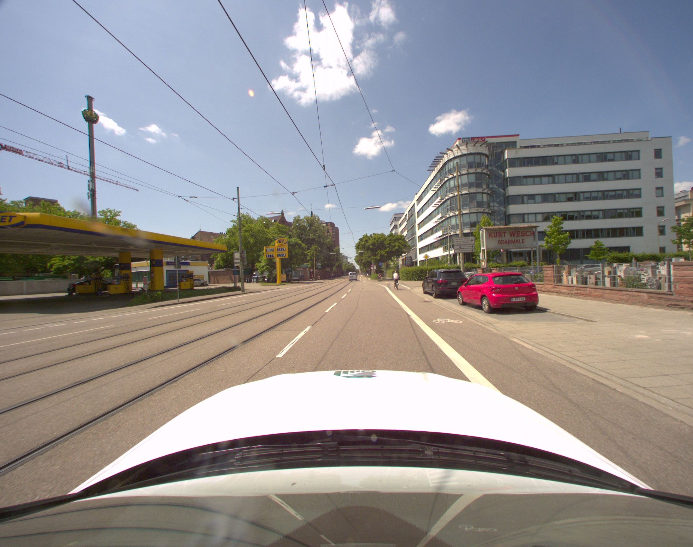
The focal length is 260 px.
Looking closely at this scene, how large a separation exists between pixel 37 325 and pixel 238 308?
24.3ft

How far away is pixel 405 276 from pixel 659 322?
1338 inches

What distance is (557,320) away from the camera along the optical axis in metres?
7.35

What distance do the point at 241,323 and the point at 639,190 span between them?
6227 centimetres

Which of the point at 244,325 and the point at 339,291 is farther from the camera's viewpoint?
the point at 339,291

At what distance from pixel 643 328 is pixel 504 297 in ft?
11.0

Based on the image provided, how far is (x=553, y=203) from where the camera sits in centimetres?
4257

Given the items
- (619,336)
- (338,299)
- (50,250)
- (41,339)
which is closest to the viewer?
(619,336)

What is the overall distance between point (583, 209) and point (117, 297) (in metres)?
63.1

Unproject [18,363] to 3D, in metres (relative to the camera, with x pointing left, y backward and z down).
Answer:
(6.54, -5.10, 1.77)

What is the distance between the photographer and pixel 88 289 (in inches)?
1105

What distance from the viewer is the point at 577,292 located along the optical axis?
10609mm

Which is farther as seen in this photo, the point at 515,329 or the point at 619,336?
the point at 515,329

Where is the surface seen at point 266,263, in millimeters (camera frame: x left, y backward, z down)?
(16229, -49343, -1655)

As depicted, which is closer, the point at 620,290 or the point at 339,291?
the point at 620,290

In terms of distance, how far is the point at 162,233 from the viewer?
23.4 meters

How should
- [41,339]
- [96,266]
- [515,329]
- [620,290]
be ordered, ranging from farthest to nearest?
1. [96,266]
2. [620,290]
3. [41,339]
4. [515,329]

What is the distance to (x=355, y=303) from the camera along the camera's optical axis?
43.9ft

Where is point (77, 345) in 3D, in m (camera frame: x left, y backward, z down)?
(6.71, -6.34, 1.78)

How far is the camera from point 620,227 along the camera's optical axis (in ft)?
138

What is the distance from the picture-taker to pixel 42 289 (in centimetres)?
3909

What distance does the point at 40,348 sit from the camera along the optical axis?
623cm

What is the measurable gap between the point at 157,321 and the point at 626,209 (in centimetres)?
6239
